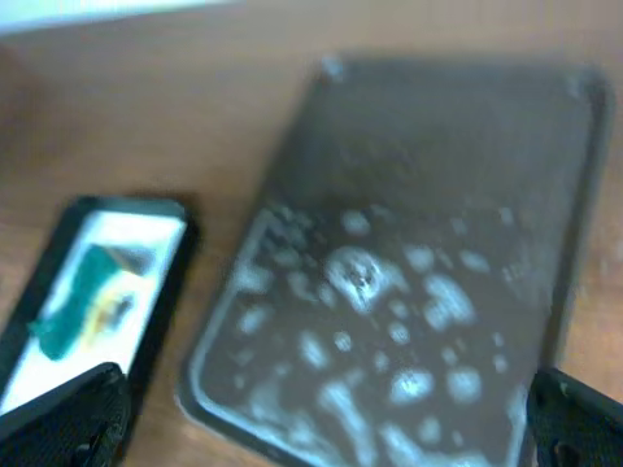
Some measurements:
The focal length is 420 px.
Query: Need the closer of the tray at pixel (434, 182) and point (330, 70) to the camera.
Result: the tray at pixel (434, 182)
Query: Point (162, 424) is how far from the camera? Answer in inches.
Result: 15.2 inches
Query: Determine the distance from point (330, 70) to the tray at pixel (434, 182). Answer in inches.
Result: 8.2 inches
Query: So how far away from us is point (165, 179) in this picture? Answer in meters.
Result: 0.528 meters
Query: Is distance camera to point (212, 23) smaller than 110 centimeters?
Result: yes
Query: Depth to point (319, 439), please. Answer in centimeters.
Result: 33.1 centimeters
